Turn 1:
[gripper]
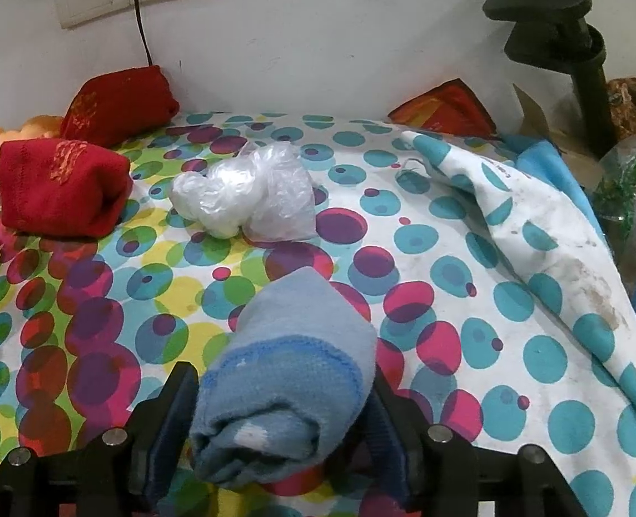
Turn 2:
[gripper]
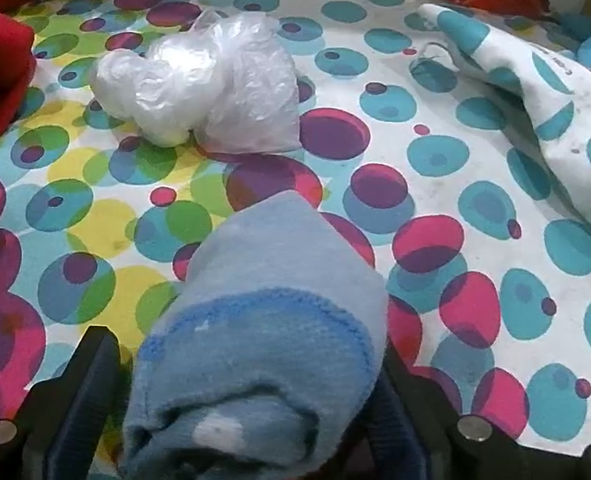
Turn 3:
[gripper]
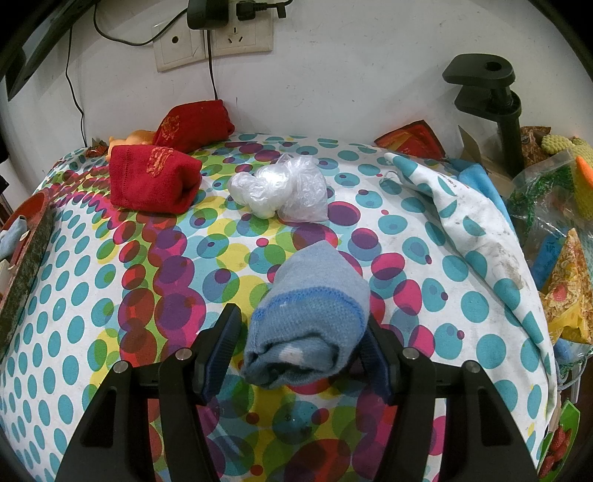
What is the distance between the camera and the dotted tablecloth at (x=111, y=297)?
Estimated at 13 cm.

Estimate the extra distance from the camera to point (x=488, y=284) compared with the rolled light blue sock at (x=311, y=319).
5 cm behind.

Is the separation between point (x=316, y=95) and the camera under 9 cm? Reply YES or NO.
NO

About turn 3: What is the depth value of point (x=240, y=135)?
Approximately 28 cm.

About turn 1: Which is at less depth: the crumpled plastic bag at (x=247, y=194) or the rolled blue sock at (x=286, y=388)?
Closer: the rolled blue sock

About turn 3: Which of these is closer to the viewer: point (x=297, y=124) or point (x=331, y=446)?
It looks like point (x=331, y=446) is nearer.

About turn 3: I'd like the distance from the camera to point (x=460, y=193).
That's 14 cm.

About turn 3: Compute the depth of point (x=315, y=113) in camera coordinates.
Depth: 25 cm.

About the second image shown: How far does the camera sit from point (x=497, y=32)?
Somewhere near 17 cm.

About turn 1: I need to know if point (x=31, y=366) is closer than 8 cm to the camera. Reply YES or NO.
NO

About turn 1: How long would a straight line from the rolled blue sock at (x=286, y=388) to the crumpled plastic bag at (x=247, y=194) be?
The distance is about 10 cm.

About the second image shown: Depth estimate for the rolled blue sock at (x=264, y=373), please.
Somewhere near 7 cm.

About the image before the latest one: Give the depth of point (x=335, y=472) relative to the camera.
Point (x=335, y=472) sits about 11 cm away.

